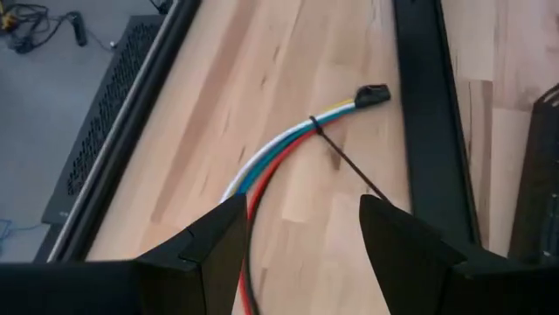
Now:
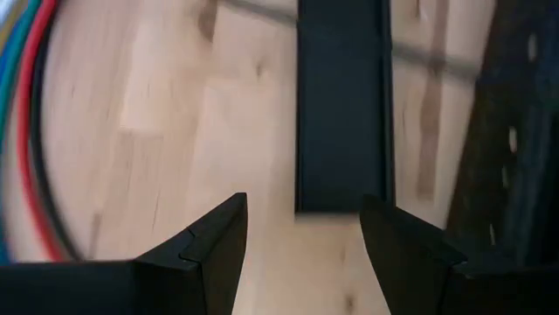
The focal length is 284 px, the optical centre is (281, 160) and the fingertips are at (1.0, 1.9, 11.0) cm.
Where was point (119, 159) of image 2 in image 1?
[280, 237]
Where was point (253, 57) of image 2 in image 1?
[365, 179]
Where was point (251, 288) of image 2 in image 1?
out of view
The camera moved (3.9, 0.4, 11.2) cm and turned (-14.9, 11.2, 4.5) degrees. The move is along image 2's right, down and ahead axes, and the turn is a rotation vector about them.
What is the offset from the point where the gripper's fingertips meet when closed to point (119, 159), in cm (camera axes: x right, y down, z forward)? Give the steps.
Same point in image 1: (280, 237)
Lens distortion: small
Corrected for the turn = (280, 237) rotated by (14.9, -11.2, -4.5) degrees = (228, 164)
Shift in x = 228 - 119 = 109 px
Pixels from centre = 228 - 281 = -53 px
Depth = (focal length * move right - pixels from centre * move ahead) / shift = (284 * 3.9 - (-53) * 11.2) / 109 = (1107.6 - (-593.6)) / 109 = 1701.2 / 109 = 15.6 cm
Right of the camera = (x - centre x) * depth / focal length = (119 - 281) * 15.6 / 284 = -8.9 cm
Down from the camera = (y - centre y) * depth / focal length = (159 - 160) * 15.6 / 284 = -0.1 cm
Offset = (right, down, depth) - fingertips = (-8.9, -0.1, 15.6) - (1.0, 1.9, 11.0) = (-9.9, -2.0, 4.6) cm
Would closing now pinch that exact spot? no
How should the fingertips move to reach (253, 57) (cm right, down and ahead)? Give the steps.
Same point in image 1: (365, 179)
Lens distortion: small
Corrected for the turn = (365, 179) rotated by (14.9, -11.2, -4.5) degrees = (306, 101)
Shift in x = 306 - 253 = 53 px
Pixels from centre = 306 - 281 = 25 px
Depth = (focal length * move right - pixels from centre * move ahead) / shift = (284 * 3.9 - 25 * 11.2) / 53 = (1107.6 - 280) / 53 = 827.6 / 53 = 15.6 cm
Right of the camera = (x - centre x) * depth / focal length = (253 - 281) * 15.6 / 284 = -1.5 cm
Down from the camera = (y - centre y) * depth / focal length = (57 - 160) * 15.6 / 284 = -5.7 cm
Offset = (right, down, depth) - fingertips = (-1.5, -5.7, 15.6) - (1.0, 1.9, 11.0) = (-2.5, -7.6, 4.6) cm
Would closing now pinch that exact spot? no
